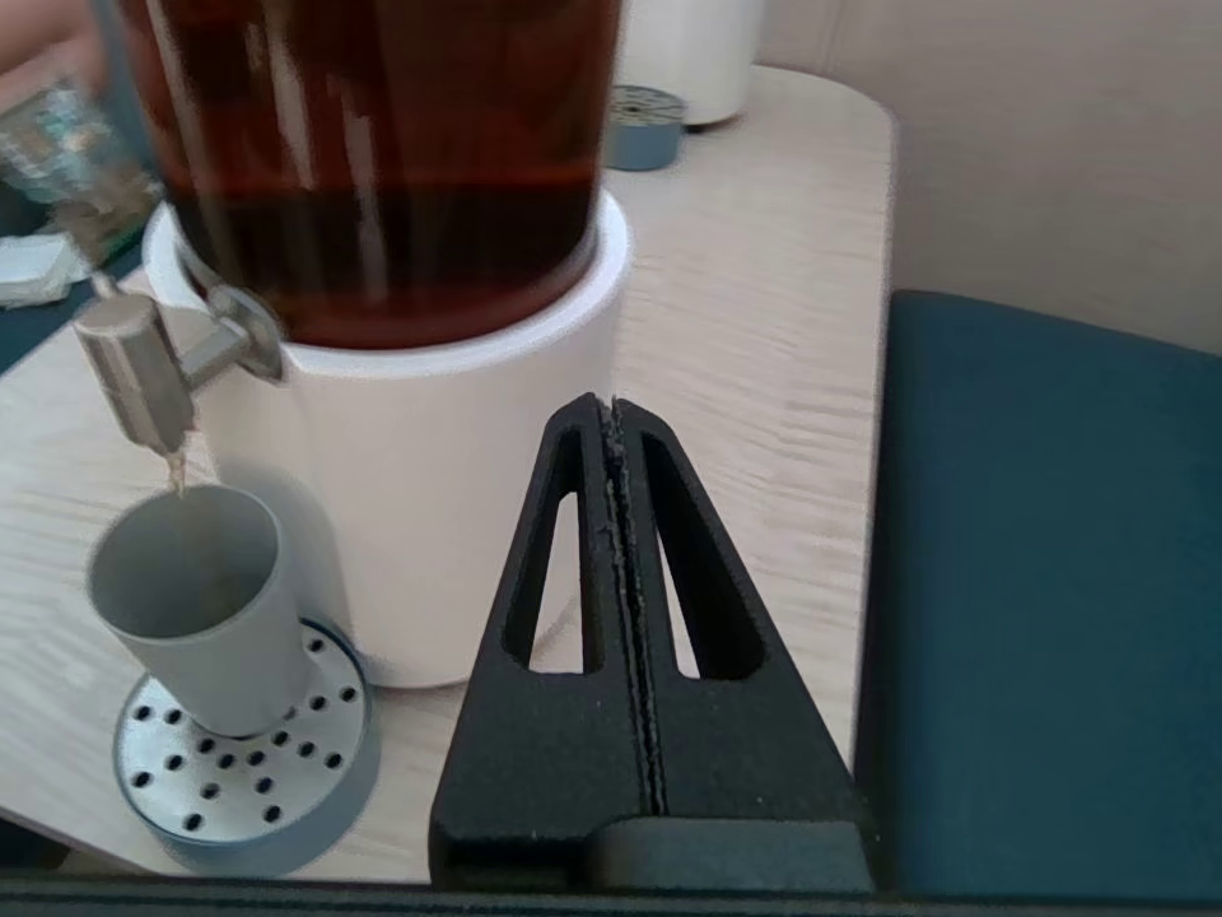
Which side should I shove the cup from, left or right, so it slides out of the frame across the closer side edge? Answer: Right.
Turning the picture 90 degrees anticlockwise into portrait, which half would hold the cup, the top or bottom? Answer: Bottom.
